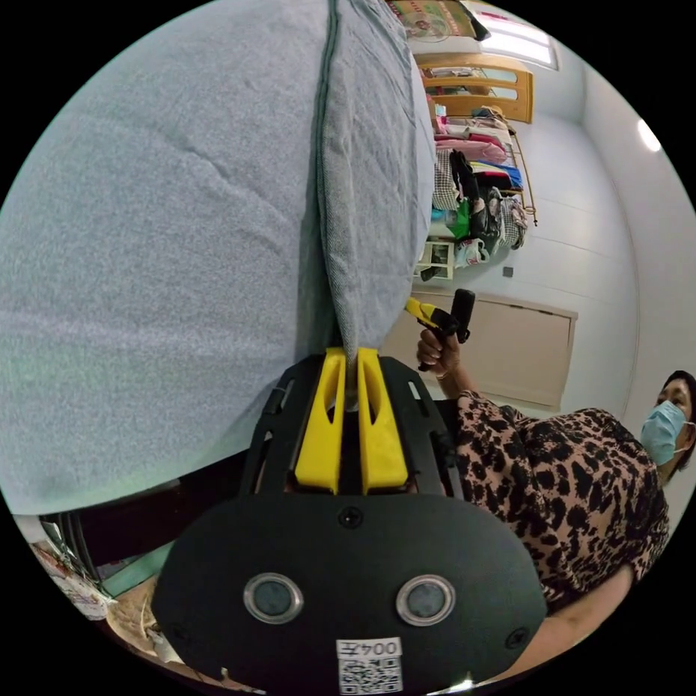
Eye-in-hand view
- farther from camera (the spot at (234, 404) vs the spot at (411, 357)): spot at (411, 357)
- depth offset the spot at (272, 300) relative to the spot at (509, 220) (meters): -1.14
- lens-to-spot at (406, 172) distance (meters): 0.28
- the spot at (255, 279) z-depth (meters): 0.11
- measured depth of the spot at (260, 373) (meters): 0.13
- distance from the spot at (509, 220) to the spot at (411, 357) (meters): 1.59
